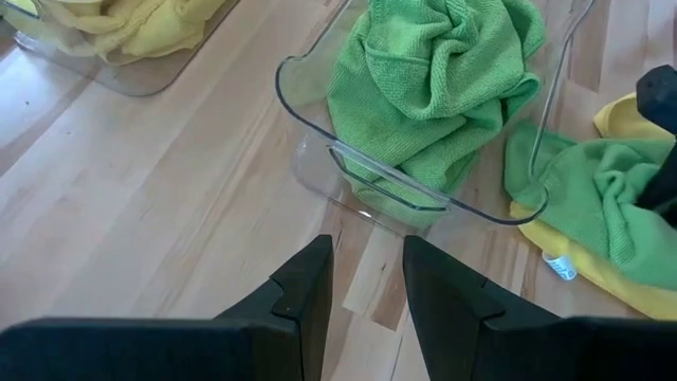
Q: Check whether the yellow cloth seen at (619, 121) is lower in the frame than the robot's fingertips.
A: no
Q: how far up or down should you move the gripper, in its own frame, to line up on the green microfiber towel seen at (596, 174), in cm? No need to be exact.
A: down: 3 cm
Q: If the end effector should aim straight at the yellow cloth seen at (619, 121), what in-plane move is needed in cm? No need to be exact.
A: right: 27 cm and up: 1 cm
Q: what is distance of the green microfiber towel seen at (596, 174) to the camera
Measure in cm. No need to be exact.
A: 30 cm
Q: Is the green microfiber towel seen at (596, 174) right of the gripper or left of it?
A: right
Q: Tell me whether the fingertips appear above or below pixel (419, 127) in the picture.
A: below
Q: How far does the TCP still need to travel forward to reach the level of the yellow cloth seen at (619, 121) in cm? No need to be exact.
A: 26 cm
